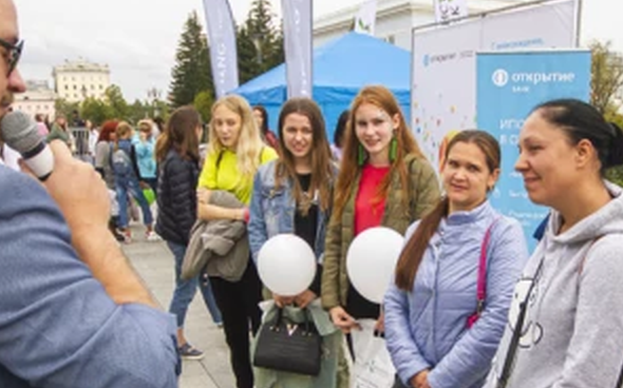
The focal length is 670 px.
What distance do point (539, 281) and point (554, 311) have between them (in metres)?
0.14

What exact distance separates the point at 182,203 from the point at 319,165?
2334 mm

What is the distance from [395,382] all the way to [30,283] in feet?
6.38

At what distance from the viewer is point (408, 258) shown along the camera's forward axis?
2.72 metres

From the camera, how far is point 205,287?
6.47 m

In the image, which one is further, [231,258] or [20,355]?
[231,258]

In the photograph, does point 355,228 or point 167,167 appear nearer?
point 355,228

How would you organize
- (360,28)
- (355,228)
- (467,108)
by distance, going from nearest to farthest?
(355,228)
(467,108)
(360,28)

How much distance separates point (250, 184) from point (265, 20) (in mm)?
51040

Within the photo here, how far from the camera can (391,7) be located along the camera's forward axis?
46.2m

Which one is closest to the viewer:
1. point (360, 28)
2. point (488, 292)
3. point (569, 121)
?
point (569, 121)

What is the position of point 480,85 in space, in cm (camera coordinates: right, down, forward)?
(169, -108, 667)

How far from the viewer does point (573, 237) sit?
1760mm

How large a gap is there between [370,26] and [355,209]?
16263 millimetres

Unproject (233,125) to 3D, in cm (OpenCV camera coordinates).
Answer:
(-49, -44, 468)

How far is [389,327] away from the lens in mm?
2731

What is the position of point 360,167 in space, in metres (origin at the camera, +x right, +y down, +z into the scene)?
(0.26, -0.13, 3.56)

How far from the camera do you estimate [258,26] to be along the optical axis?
54.0m

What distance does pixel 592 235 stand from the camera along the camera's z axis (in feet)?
5.67

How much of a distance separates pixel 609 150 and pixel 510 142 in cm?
462

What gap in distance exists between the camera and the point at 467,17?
7361 mm

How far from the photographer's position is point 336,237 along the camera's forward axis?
3.52m

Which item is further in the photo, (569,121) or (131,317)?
(569,121)
